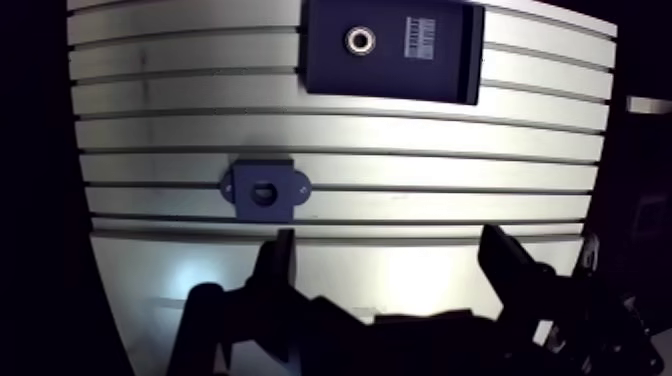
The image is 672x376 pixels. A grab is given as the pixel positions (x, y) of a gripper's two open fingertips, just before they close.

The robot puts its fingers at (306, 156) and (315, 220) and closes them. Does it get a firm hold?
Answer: No

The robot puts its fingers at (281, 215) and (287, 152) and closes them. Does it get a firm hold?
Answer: Yes

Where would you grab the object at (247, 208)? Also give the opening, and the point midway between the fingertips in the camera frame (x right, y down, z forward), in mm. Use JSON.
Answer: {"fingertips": [[278, 218], [281, 154]], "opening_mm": 89, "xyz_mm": [-54, -5, 494]}

